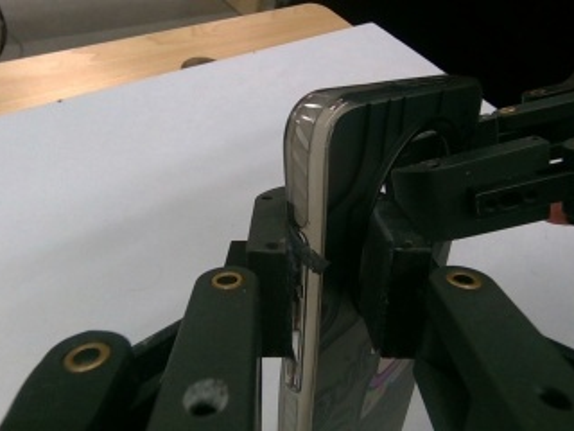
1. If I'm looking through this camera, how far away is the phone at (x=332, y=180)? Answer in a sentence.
Measured from the camera, the phone at (x=332, y=180) is 83 millimetres away.
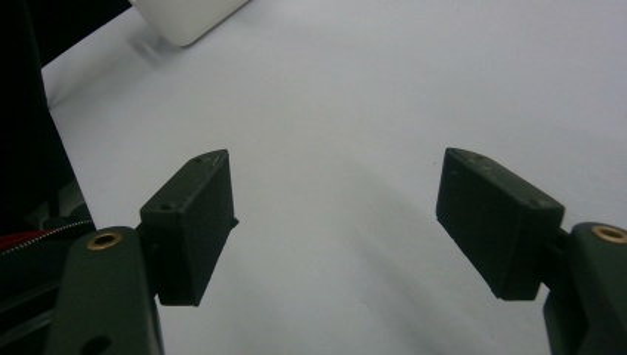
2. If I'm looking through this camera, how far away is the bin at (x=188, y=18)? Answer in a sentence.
Measured from the camera, the bin at (x=188, y=18) is 338 millimetres away.
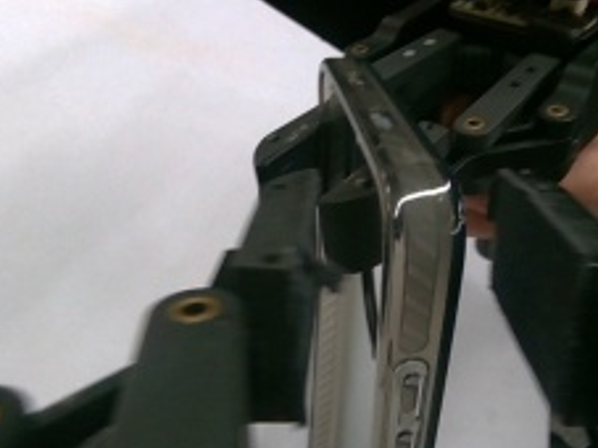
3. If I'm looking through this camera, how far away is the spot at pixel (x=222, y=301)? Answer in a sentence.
Measured from the camera, the spot at pixel (x=222, y=301) is 75 millimetres away.
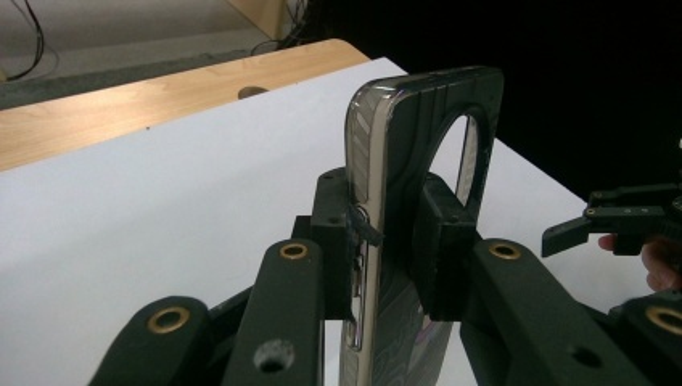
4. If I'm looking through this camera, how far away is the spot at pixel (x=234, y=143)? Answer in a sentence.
Measured from the camera, the spot at pixel (x=234, y=143) is 369 millimetres away.
